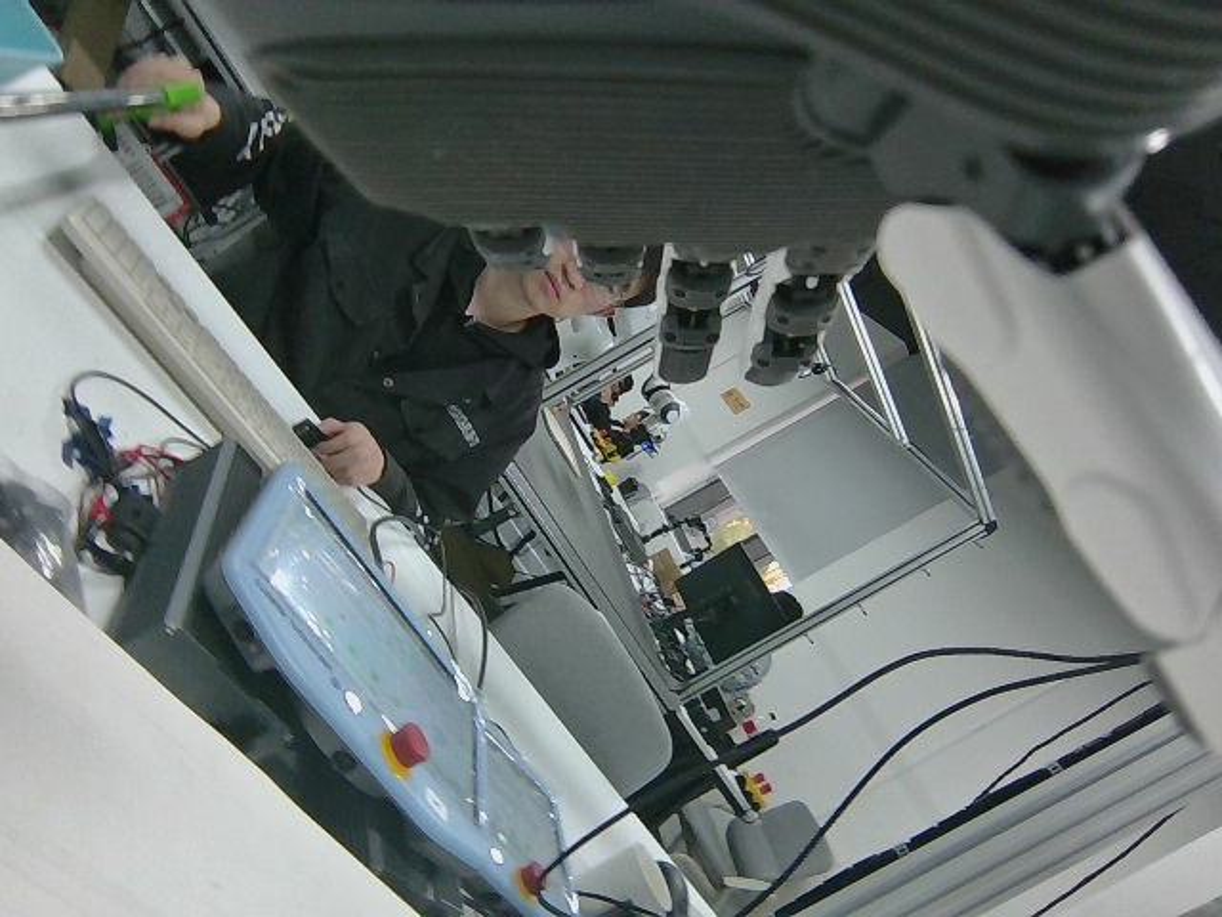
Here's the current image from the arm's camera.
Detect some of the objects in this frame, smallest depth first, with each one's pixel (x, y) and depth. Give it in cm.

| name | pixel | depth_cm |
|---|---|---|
| clear plastic bag | [37, 520] | 53.3 |
| red emergency stop button | [405, 747] | 59.8 |
| light blue plastic tray | [25, 44] | 67.0 |
| white keyboard | [126, 279] | 79.4 |
| red emergency stop button | [531, 877] | 84.8 |
| gray office chair | [564, 646] | 145.1 |

